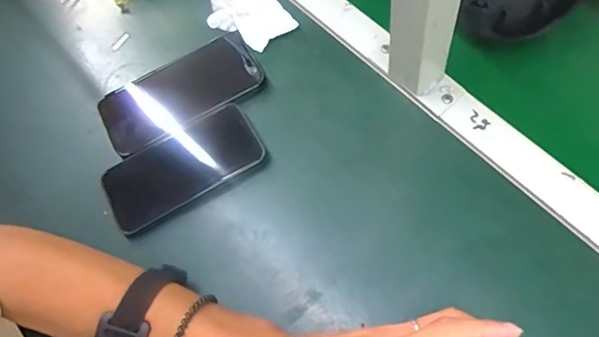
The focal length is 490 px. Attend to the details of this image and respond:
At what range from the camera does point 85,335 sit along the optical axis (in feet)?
1.220

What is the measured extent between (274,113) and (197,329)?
8.69 inches

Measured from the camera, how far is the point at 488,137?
1.450ft

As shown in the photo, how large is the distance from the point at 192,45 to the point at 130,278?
26.3 cm

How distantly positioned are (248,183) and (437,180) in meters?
0.173

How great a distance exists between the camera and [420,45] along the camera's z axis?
0.401 m

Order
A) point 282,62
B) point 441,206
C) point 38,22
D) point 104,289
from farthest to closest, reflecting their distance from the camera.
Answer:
point 38,22 > point 282,62 > point 441,206 > point 104,289

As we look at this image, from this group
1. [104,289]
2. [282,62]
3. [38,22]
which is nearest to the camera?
[104,289]

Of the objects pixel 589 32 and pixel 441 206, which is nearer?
pixel 441 206

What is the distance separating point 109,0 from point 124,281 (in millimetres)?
352

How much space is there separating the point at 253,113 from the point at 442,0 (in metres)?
0.211

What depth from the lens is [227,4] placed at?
0.504 meters

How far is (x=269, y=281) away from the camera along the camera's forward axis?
41.2 cm

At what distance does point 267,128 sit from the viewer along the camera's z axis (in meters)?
0.477

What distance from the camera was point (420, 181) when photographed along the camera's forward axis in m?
0.424

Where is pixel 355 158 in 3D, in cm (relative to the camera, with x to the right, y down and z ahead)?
(5.2, -1.0, 44.7)

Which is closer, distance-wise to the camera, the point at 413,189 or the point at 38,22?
the point at 413,189

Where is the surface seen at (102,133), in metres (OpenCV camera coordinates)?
(-0.195, -0.034, 0.495)

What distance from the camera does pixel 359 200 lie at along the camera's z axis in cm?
42.9

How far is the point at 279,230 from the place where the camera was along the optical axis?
1.406ft

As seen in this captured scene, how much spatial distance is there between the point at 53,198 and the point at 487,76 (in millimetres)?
476

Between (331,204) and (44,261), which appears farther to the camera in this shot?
(331,204)

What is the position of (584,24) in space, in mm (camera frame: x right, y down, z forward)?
(319, -161, 520)
